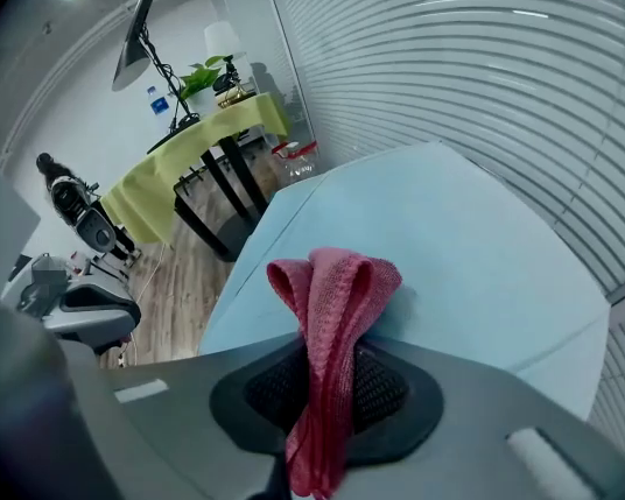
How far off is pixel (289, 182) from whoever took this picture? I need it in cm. 86.2 centimeters from the camera.
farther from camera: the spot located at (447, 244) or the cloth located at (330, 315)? My answer is the spot located at (447, 244).
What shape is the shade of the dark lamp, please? Roughly a cone
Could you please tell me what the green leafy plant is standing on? The leafy plant is on the table with the yellow-green cover.
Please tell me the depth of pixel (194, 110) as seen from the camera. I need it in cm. Around 45.5 centimeters.
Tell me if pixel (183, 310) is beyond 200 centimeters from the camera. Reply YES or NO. NO
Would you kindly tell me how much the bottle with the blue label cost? The photo can't show its price.
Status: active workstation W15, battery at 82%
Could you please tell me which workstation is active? Workstation W15
